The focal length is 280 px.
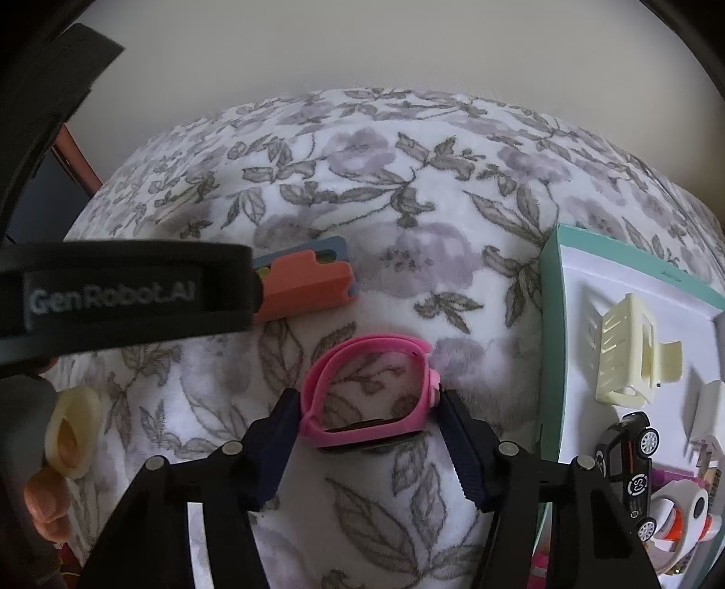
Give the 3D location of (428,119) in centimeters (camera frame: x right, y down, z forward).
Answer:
(6.8, -18.7, 24.8)

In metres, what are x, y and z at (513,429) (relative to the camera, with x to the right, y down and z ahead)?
(0.071, 0.062, 0.106)

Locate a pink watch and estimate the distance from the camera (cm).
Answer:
(366,399), 12.5 cm

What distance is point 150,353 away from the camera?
157 mm

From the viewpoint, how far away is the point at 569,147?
20.9cm

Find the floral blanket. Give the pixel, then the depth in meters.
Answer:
(407, 226), 0.174 meters

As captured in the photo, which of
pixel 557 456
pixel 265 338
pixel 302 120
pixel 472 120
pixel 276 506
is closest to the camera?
pixel 557 456

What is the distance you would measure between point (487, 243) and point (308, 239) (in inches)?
4.48

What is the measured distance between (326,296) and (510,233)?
0.402 ft

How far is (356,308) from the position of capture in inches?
5.90

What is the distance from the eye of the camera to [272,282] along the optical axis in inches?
5.62

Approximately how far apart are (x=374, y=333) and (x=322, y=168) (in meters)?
0.155

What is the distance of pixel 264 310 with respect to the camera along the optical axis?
0.141m

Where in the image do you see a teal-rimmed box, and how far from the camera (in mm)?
(551,317), 114 mm

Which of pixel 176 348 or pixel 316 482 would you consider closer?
pixel 316 482

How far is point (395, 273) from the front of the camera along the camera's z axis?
157 mm

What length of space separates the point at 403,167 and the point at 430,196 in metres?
0.041

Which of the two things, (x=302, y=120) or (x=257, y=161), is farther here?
(x=302, y=120)

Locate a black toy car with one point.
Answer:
[628,458]

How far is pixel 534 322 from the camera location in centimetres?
13.0

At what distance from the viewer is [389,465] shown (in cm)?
10.8
